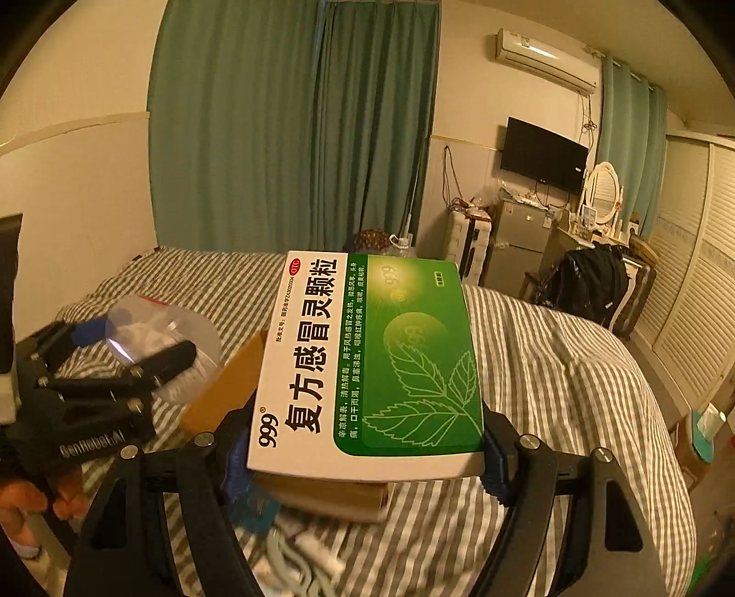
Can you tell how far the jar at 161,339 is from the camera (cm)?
about 13.4cm
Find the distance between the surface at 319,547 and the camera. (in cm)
about 21.2cm
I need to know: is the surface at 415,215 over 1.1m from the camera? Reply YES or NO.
YES
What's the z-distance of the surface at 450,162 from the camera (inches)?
about 74.7in
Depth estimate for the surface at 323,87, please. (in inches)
about 68.1in
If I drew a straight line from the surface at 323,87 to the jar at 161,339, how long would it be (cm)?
about 239.9cm
